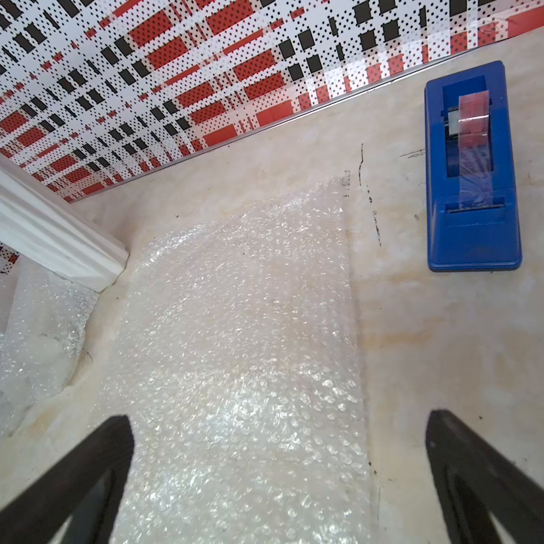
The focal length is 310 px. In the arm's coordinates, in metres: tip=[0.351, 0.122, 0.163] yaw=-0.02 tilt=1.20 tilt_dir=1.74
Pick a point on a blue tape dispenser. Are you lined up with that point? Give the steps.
Blue tape dispenser: pixel (473, 170)
Going straight down, the gripper lands at: (376, 492)
Error right in the picture ≈ 0.117 m
Error up in the picture ≈ 0.171 m
Picture right, in the arm's axes = (cos(yaw), sin(yaw)) = (cos(-0.02), sin(-0.02)) = (1.000, -0.020)
Picture up, in the arm's axes = (-sin(yaw), cos(yaw)) = (0.020, 1.000)
Move = error right · picture right + error up · picture up = 0.117 · (1.000, -0.020) + 0.171 · (0.020, 1.000) = (0.120, 0.169) m
Goal = tip + move = (0.351, 0.122) + (0.120, 0.169) = (0.471, 0.291) m
Length of the move = √(0.120² + 0.169²) = 0.207 m
Lined up (within 0.02 m)? 0.207 ≥ 0.02, so no
